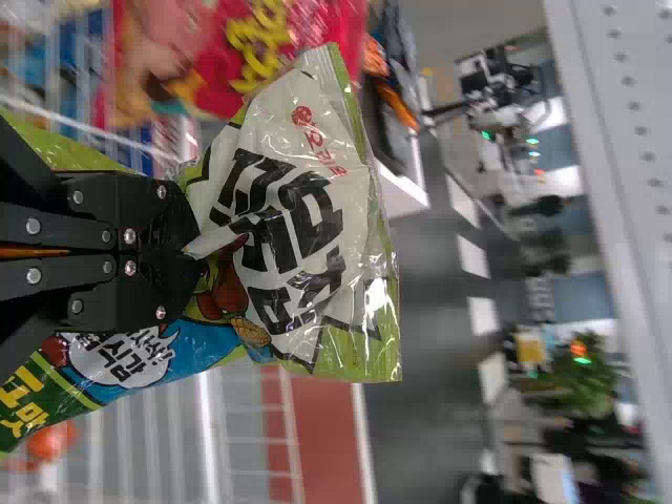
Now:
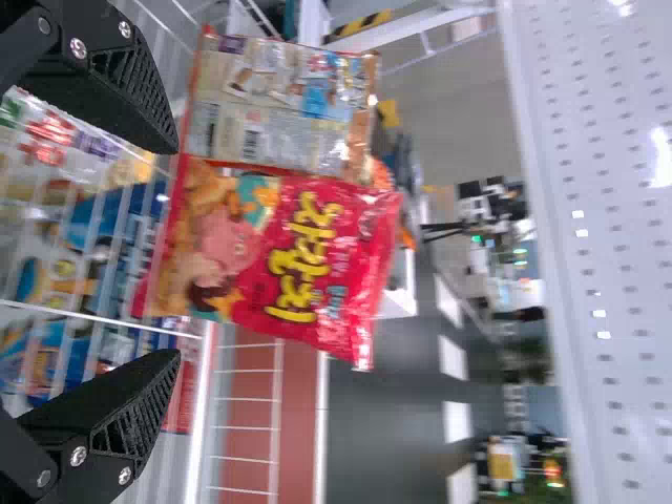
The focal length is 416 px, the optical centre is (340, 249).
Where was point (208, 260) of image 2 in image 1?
[159, 45]
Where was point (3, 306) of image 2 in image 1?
out of view
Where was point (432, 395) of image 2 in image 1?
[456, 292]
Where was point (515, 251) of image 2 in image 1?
[526, 142]
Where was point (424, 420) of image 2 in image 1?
[452, 316]
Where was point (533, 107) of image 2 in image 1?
out of view
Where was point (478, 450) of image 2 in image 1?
[506, 340]
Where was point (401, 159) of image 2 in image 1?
[391, 28]
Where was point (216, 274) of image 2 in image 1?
[171, 59]
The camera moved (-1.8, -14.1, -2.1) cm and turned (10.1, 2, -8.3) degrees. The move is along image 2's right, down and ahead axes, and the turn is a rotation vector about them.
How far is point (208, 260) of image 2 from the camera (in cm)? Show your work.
In image 1: (159, 45)
Lens distortion: small
Corrected for the turn = (159, 45) rotated by (-10.1, -2, 8.3) degrees = (180, 104)
Shift in y = 104 - 260 = -156 px
Pixels from centre = 104 - 249 = -145 px
Depth = (focal length * move down - pixels from centre * move ahead) / shift = (416 * (-14.1) - (-145) * (-2.1)) / (-156) = (-5865.6 - 304.5) / (-156) = -6170.1 / (-156) = 39.6 cm
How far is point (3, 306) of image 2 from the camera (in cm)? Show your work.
In image 1: out of view, so can't triangulate
Estimated depth: about 41.5 cm
